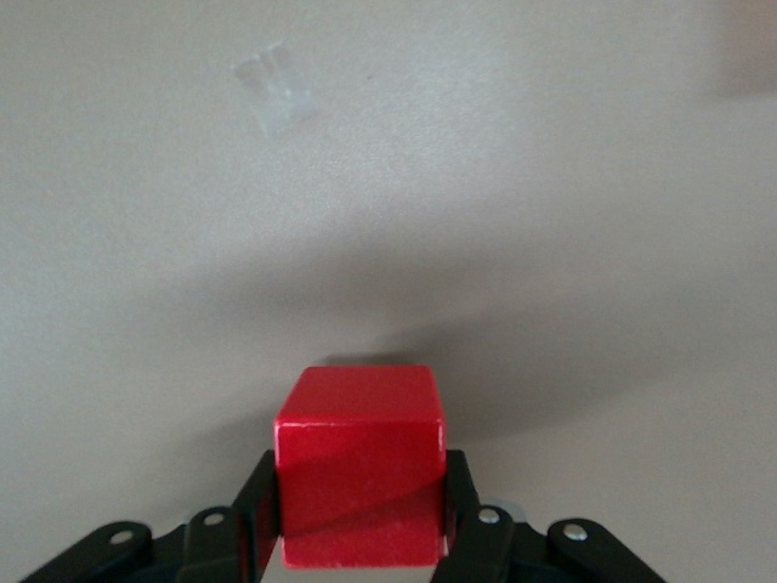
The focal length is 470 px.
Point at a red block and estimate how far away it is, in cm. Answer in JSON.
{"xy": [359, 430], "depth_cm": 13.3}
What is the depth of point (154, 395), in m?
0.201
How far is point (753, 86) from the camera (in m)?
0.189
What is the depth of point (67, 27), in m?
0.174
